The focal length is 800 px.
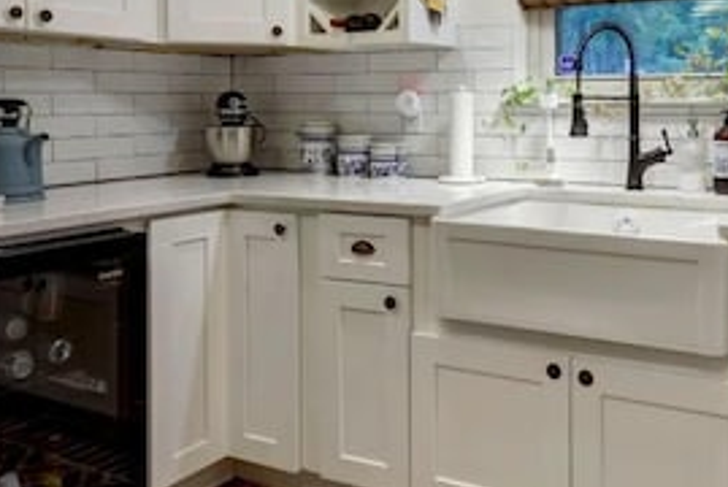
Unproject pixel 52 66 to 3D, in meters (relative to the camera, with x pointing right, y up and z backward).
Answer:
(-1.01, 0.61, -2.81)

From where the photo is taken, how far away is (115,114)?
119 inches

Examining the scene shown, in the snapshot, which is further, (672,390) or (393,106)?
(393,106)

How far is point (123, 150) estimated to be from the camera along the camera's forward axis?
10.0 ft

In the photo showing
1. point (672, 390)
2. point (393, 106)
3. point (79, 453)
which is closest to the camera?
point (672, 390)

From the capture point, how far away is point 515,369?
2084mm

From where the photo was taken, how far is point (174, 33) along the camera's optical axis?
2711 mm

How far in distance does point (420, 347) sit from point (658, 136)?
0.99 meters

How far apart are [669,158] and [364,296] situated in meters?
1.02

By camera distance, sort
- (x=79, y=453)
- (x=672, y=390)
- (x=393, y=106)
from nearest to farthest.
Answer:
1. (x=672, y=390)
2. (x=79, y=453)
3. (x=393, y=106)

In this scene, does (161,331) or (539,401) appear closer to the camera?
(539,401)

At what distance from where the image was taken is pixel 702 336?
1.75 m

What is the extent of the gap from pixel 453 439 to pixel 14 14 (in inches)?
66.1

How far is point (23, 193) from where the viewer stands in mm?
2491

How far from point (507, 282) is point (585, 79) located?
89cm

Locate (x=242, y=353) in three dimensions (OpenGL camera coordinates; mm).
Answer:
(-343, -311, -2593)

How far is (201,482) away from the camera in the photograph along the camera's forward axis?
8.94 feet

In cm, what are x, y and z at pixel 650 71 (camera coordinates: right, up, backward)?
(92, 55, -241)

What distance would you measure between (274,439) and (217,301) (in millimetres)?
442

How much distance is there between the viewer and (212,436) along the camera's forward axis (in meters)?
2.63

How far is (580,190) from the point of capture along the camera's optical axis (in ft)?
8.12

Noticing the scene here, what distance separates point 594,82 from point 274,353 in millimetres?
1307
